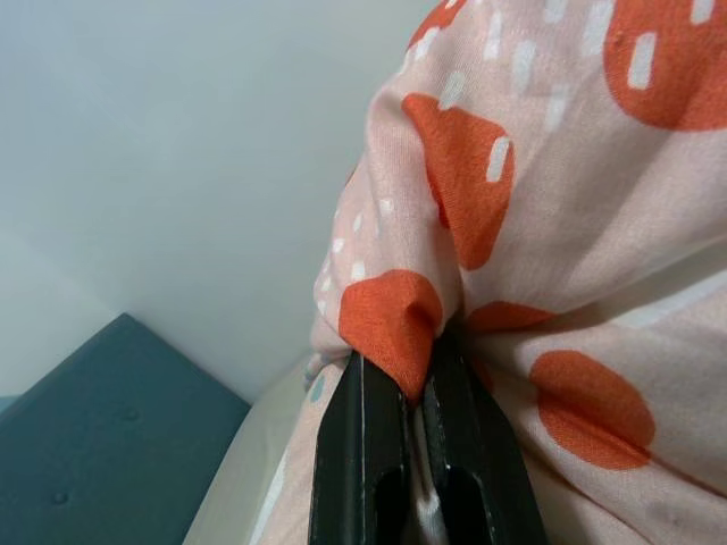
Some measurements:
<question>So how far away from us is the point at 662,191 in this picture (m)?</question>
<answer>Approx. 0.065 meters</answer>
<question>Estimate the camera's range to the point at 377,244. I need it in m.</question>
<answer>Approx. 0.086 meters</answer>
<question>What depth does the camera see the point at 427,513 at (m)?</question>
<answer>Approx. 0.068 meters</answer>
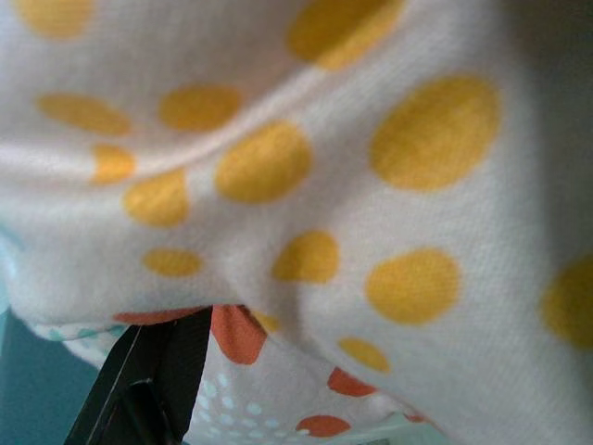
<question>So how far away from us is the point at 296,341 in this picture (m)?</question>
<answer>Approx. 0.071 meters</answer>
<question>Estimate the camera's range to the point at 365,409. I need it in m.</question>
<answer>Approx. 0.120 meters</answer>
<question>What depth does the camera see the point at 119,408 at (m)?</question>
<answer>Approx. 0.066 meters</answer>
